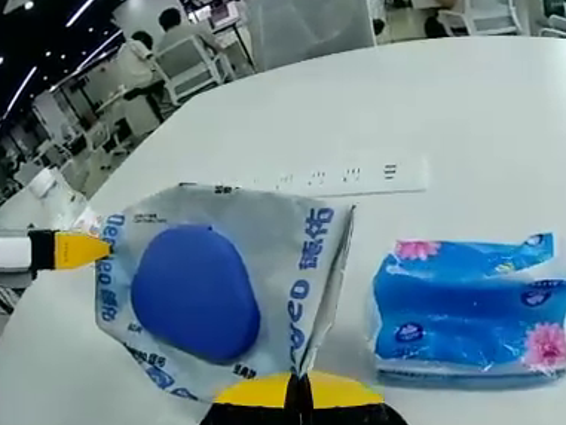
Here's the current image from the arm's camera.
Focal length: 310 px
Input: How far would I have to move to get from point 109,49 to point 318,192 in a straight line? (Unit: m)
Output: Roughly 5.639 meters.
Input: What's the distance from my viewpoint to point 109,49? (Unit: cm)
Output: That's 423.4 centimeters.
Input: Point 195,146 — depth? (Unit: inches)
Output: 24.8 inches.
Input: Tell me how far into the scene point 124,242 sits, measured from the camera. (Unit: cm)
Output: Roughly 21.7 centimeters.
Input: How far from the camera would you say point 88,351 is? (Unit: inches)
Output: Looks like 11.9 inches.
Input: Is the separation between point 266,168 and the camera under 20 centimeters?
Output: no
